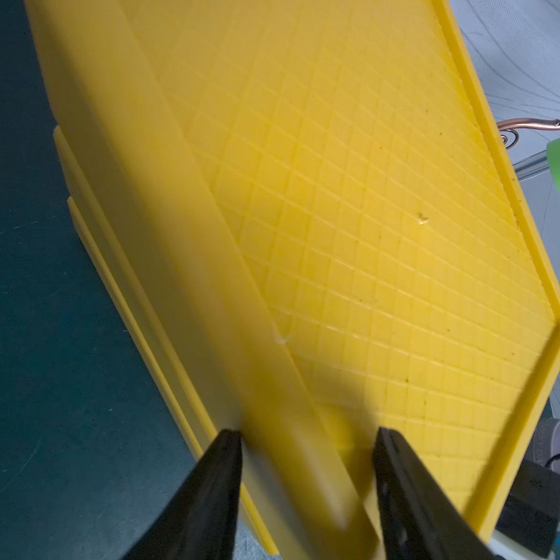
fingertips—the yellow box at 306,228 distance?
The yellow box at 306,228 is 63 mm away.
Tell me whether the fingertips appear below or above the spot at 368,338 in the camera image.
The fingertips appear below the spot at 368,338 in the camera image.
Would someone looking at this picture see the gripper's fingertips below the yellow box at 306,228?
Yes.
